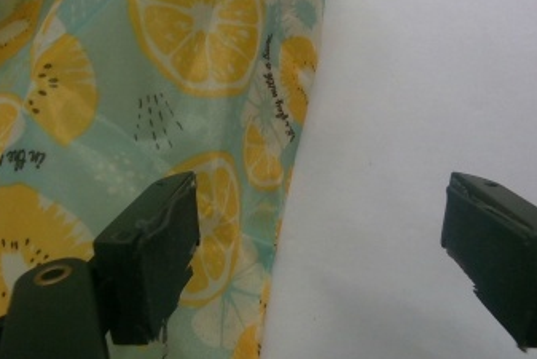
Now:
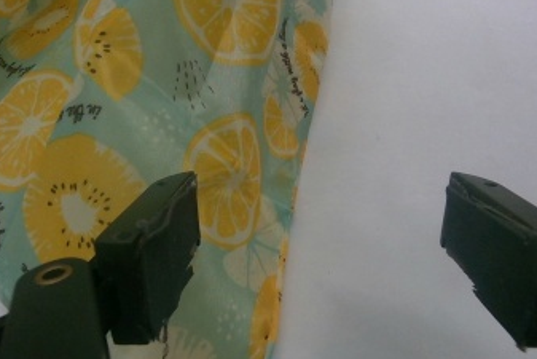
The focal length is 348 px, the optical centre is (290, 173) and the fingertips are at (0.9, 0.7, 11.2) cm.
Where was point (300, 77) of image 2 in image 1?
[286, 99]
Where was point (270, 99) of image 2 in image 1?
[251, 127]
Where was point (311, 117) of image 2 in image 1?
[298, 140]
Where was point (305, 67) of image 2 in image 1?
[291, 88]
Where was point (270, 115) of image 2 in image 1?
[250, 145]
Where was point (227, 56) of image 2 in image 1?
[198, 87]
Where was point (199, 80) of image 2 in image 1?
[166, 116]
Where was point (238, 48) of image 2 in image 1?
[211, 77]
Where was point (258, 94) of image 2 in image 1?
[236, 127]
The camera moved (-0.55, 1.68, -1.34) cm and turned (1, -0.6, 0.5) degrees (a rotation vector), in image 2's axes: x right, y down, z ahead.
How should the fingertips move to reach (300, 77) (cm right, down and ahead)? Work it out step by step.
Same point in image 1: (286, 99)
Lens distortion: small
Corrected for the turn = (286, 99) rotated by (-1, 0.6, -0.5) degrees = (289, 105)
Shift in y = 105 - 77 = 28 px
Pixels from centre = 105 - 173 = -68 px
Depth = (focal length * move down - pixels from centre * move ahead) / shift = (348 * 1.68 - (-68) * (-1.34)) / 28 = (584.64 - 91.12) / 28 = 493.52 / 28 = 17.6 cm
Right of the camera = (x - centre x) * depth / focal length = (300 - 290) * 17.6 / 348 = 0.5 cm
Down from the camera = (y - centre y) * depth / focal length = (77 - 173) * 17.6 / 348 = -4.9 cm
Offset = (right, down, depth) - fingertips = (0.5, -4.9, 17.6) - (0.9, 0.7, 11.2) = (-0.4, -5.6, 6.4) cm
Between the fingers? no
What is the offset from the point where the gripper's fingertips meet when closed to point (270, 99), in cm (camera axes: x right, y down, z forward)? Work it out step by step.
Same point in image 1: (251, 127)
Lens distortion: small
Corrected for the turn = (251, 127) rotated by (-1, 0.6, -0.5) degrees = (254, 134)
Shift in y = 134 - 99 = 35 px
Pixels from centre = 134 - 173 = -39 px
Depth = (focal length * move down - pixels from centre * move ahead) / shift = (348 * 1.68 - (-39) * (-1.34)) / 35 = (584.64 - 52.26) / 35 = 532.38 / 35 = 15.2 cm
Right of the camera = (x - centre x) * depth / focal length = (270 - 290) * 15.2 / 348 = -0.9 cm
Down from the camera = (y - centre y) * depth / focal length = (99 - 173) * 15.2 / 348 = -3.2 cm
Offset = (right, down, depth) - fingertips = (-0.9, -3.2, 15.2) - (0.9, 0.7, 11.2) = (-1.8, -3.9, 4.0) cm
Between the fingers? no
